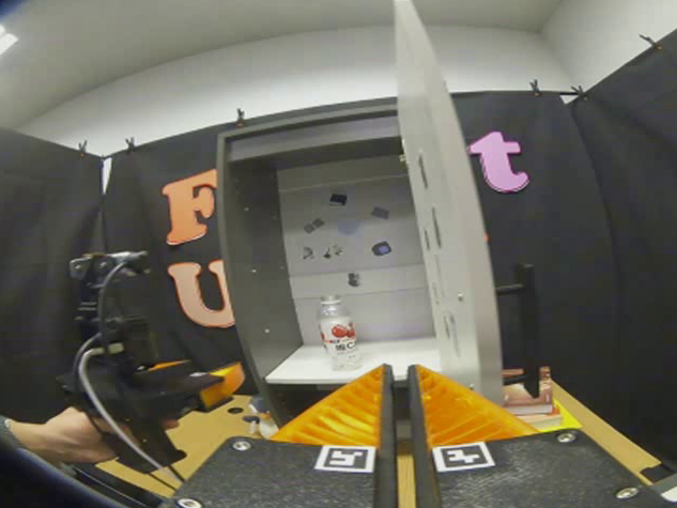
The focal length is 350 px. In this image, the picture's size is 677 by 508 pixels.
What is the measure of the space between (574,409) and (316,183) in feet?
3.440

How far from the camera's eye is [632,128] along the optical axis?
2.484 ft

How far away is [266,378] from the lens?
70.4 centimetres

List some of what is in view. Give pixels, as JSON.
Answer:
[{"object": "bottle", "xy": [338, 331]}, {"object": "door", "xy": [443, 240]}]

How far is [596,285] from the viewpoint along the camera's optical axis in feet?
3.139

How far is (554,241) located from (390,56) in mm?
1400

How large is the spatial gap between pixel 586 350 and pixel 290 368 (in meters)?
1.024

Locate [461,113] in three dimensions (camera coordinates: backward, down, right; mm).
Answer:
(-1091, -584, 437)

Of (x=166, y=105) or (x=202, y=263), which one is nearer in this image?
(x=202, y=263)

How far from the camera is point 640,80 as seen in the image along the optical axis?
0.649 m

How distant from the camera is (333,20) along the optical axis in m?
1.557

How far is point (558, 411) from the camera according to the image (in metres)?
0.600

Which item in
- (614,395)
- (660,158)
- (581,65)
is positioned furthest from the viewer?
(581,65)

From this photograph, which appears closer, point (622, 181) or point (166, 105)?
point (622, 181)

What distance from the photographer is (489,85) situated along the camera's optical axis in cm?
150.6

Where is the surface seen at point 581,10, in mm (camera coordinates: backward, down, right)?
(-1007, -1507, 1240)

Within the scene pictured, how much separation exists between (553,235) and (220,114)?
167.5cm

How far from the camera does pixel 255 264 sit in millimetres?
780
